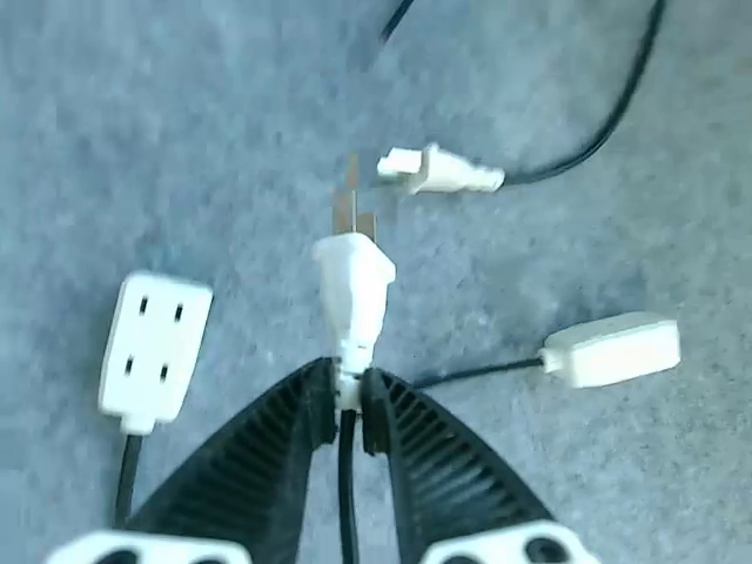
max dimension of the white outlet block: 6.0 centimeters
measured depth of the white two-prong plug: 13.3 centimeters
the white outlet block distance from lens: 18.6 centimeters
